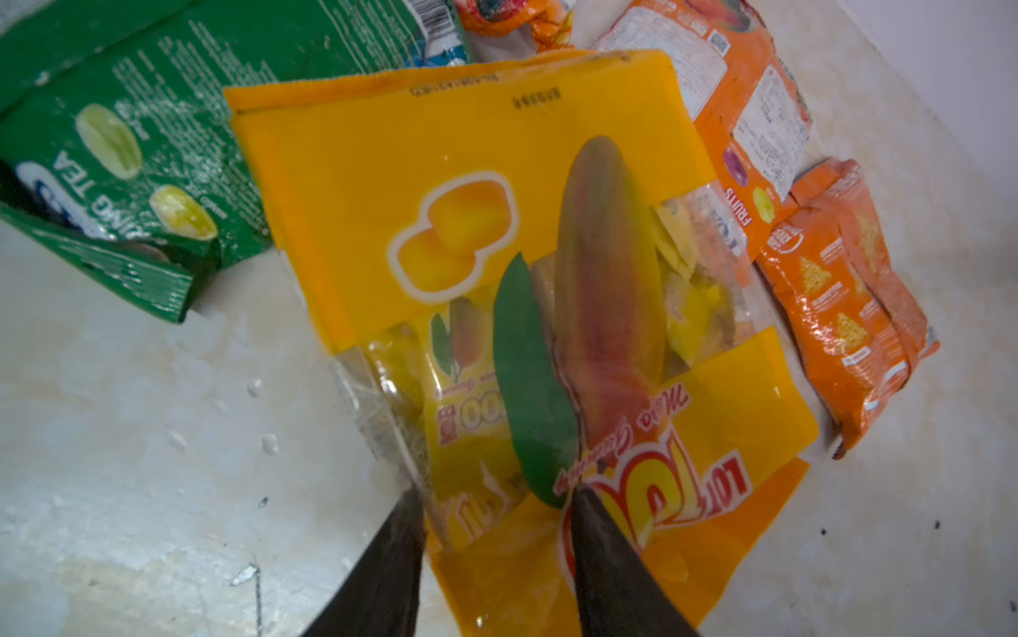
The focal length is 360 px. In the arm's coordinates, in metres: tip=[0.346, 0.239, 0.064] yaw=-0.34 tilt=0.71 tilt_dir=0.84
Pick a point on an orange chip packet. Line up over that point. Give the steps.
Orange chip packet: at (860, 326)
Spot straight below the gripper: (490, 505)
Error right in the picture ≈ 0.221 m
Error up in the picture ≈ 0.055 m
Picture right, in the arm's axes = (cos(yaw), sin(yaw)) = (cos(-0.34), sin(-0.34)) = (0.943, -0.333)
Picture up, in the arm's axes = (-sin(yaw), cos(yaw)) = (0.333, 0.943)
Move = error right × picture right + error up × picture up = 0.221 × (0.943, -0.333) + 0.055 × (0.333, 0.943) = (0.227, -0.022) m
Target = tip + move = (0.346, 0.239) + (0.227, -0.022) = (0.573, 0.217) m
Length of the move = √(0.227² + (-0.022)²) = 0.228 m
Already lined up (within 0.02 m)? 0.228 ≥ 0.02, so no
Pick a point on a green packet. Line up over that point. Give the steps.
Green packet: at (118, 144)
Spot straight below the gripper: (490, 505)
Error right in the picture ≈ -0.100 m
Error up in the picture ≈ 0.091 m
Picture right, in the arm's axes = (cos(yaw), sin(yaw)) = (cos(-0.34), sin(-0.34)) = (0.943, -0.333)
Picture up, in the arm's axes = (-sin(yaw), cos(yaw)) = (0.333, 0.943)
Move = error right × picture right + error up × picture up = -0.100 × (0.943, -0.333) + 0.091 × (0.333, 0.943) = (-0.064, 0.119) m
Target = tip + move = (0.346, 0.239) + (-0.064, 0.119) = (0.282, 0.358) m
Length of the move = √((-0.064)² + 0.119²) = 0.135 m
Already lined up (within 0.02 m)? 0.135 ≥ 0.02, so no
